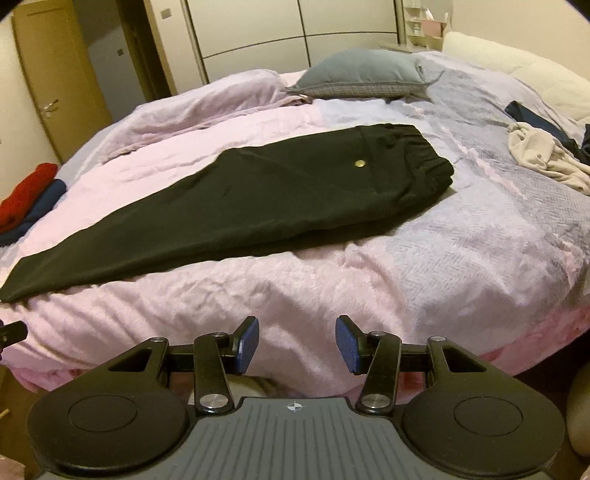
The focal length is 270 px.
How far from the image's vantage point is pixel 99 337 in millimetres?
283

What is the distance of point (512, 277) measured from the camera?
23.8cm

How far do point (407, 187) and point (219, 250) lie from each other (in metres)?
0.245

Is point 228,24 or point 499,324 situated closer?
point 499,324

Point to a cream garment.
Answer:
[542, 155]

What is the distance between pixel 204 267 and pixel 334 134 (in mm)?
296

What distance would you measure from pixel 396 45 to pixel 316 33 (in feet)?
2.154

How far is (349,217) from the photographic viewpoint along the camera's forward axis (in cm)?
31.1

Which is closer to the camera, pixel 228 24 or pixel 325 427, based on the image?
pixel 325 427

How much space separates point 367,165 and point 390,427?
37.4cm

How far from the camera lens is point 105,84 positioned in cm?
211.4

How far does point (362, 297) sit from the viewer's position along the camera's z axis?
0.272 meters

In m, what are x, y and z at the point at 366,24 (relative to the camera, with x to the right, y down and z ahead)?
(0.606, -1.860, 1.570)

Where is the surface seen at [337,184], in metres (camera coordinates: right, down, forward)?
(0.063, -0.097, 0.362)

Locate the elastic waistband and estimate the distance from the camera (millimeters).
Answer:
(424,148), 354 millimeters

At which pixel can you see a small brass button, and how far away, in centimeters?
(360, 164), 37.5 centimeters

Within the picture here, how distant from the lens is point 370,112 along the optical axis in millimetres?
638

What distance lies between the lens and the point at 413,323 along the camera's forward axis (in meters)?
0.257

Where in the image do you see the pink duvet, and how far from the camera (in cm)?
[295,295], 26.7 cm

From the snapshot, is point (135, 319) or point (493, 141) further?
point (493, 141)

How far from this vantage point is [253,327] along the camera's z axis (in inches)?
4.54
